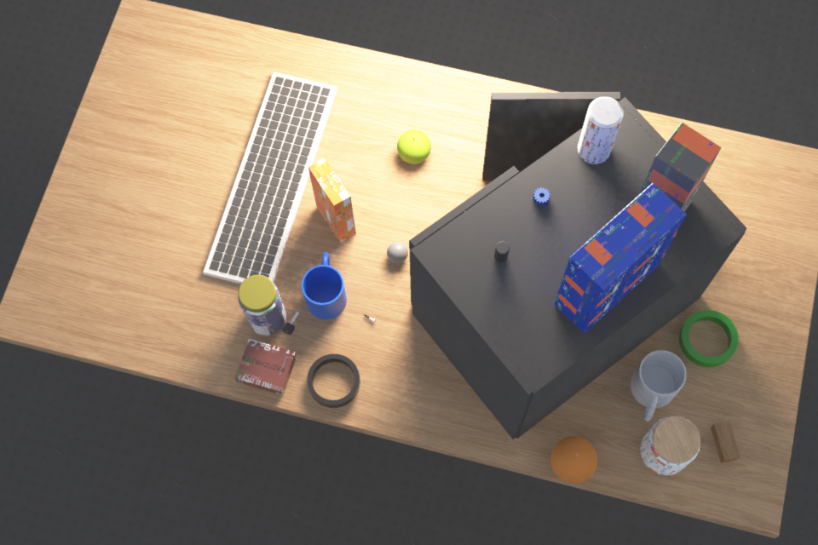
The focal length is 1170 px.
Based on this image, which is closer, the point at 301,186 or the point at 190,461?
the point at 301,186

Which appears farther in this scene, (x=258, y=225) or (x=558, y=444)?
(x=258, y=225)

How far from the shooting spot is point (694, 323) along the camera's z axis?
2.12m

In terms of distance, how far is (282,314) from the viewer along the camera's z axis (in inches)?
81.81

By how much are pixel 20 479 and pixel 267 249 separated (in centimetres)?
108.2

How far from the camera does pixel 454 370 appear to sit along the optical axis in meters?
2.09

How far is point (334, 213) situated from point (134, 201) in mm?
424

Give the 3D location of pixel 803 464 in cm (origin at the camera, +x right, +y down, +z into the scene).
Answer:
(94.8, 46.1, 280.1)

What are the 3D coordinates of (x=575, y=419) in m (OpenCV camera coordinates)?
(0.294, 0.259, 2.058)

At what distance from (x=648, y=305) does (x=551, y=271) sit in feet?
0.51

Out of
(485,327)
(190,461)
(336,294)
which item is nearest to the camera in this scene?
(485,327)

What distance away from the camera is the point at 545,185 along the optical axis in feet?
6.09

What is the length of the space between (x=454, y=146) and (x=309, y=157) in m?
0.28

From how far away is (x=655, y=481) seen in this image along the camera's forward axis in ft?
6.62

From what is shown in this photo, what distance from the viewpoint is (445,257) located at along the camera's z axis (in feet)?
5.96

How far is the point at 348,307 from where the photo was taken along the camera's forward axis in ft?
7.00

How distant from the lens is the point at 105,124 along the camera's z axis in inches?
89.27
